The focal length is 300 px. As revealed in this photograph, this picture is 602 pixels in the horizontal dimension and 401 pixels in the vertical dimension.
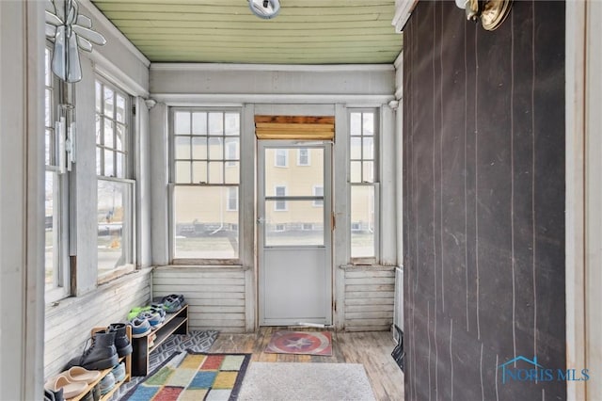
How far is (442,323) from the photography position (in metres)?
1.08

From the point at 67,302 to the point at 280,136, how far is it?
235 cm

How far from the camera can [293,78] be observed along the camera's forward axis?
126 inches

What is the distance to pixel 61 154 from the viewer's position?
1.93 m

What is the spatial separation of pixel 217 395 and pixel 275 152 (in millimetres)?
2326

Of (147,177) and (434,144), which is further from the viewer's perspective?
(147,177)

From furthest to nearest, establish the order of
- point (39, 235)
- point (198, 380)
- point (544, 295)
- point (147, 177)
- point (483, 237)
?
point (147, 177), point (198, 380), point (483, 237), point (544, 295), point (39, 235)

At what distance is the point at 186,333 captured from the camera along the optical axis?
308cm

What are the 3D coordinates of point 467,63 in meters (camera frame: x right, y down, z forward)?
(0.52, -0.43, 0.94)

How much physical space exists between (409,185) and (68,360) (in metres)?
2.41

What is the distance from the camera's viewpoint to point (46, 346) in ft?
6.03

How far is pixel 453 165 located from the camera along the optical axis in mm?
1018

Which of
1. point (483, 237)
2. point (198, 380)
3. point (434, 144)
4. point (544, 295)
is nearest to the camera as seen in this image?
point (544, 295)

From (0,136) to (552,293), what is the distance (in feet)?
3.32

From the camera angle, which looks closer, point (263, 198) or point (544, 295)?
point (544, 295)

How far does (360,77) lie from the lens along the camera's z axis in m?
3.22

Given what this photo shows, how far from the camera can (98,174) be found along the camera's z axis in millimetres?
2463

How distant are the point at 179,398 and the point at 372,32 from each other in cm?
322

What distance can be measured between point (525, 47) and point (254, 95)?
110 inches

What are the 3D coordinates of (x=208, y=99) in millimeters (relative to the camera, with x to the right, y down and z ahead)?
(-981, -1070, 3197)

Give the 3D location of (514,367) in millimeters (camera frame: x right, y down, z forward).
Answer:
(535, 418, 756)

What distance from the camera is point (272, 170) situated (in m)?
3.42
